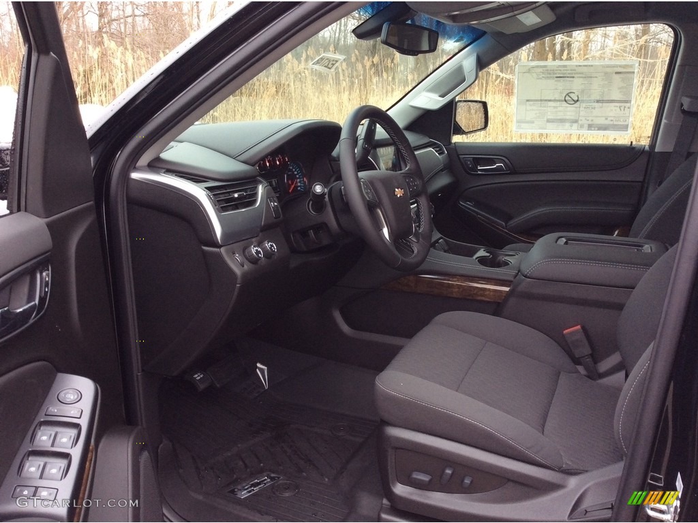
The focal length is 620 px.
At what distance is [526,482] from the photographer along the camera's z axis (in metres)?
1.32

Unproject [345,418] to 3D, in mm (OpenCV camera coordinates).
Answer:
(-11, 538, 2115)

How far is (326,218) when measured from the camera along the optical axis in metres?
1.88

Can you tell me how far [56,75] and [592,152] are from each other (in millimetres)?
2496

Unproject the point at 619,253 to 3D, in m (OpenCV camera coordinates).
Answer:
(0.87, -0.03, 1.99)

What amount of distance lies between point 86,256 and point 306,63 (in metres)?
1.04

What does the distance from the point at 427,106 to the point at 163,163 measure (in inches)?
69.6

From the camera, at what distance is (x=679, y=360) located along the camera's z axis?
3.09 feet

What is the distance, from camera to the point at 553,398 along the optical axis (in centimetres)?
154

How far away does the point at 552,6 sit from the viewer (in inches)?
97.9

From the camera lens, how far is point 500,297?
83.0 inches

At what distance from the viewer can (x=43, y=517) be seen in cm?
102

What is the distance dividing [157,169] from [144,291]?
319mm

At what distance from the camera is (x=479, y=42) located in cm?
278

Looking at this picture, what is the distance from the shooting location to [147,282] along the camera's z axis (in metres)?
1.59

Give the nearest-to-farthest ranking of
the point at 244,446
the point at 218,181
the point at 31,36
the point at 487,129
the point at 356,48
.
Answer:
the point at 31,36 → the point at 218,181 → the point at 244,446 → the point at 356,48 → the point at 487,129

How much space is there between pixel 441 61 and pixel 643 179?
3.65 ft

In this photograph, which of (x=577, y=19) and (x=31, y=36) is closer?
(x=31, y=36)

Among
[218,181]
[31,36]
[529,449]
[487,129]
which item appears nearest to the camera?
[31,36]

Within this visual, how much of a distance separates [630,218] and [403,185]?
157 centimetres

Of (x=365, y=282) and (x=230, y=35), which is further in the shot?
(x=365, y=282)

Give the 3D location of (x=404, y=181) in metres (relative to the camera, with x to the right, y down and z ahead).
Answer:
(0.17, -0.25, 1.93)
